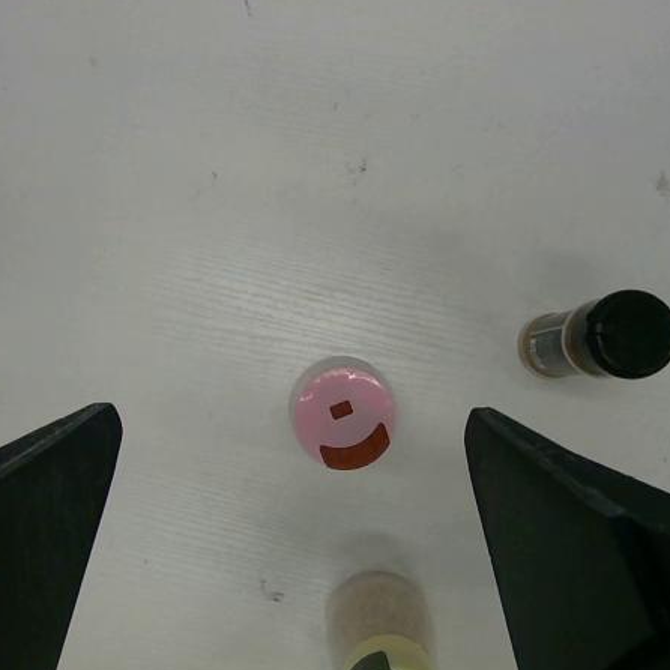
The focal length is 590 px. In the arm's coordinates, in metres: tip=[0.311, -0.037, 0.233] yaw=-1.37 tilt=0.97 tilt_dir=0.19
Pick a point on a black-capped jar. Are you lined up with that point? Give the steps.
Black-capped jar: at (622, 334)
Where the gripper would land, going straight down: (301, 411)
Offset right in the image ≈ 0.143 m
Offset up in the image ≈ 0.034 m
Image right, in the arm's axes = (cos(yaw), sin(yaw)) = (cos(-1.37), sin(-1.37)) = (0.199, -0.980)
Image up, in the arm's axes = (-sin(yaw), cos(yaw)) = (0.980, 0.199)
Move = offset right × image right + offset up × image up = 0.143 × (0.199, -0.980) + 0.034 × (0.980, 0.199) = (0.062, -0.133) m
New position = tip + move = (0.311, -0.037) + (0.062, -0.133) = (0.373, -0.170) m
Distance to move = √(0.062² + (-0.133)²) = 0.147 m
Lined up (within 0.02 m)? 0.147 ≥ 0.02, so no
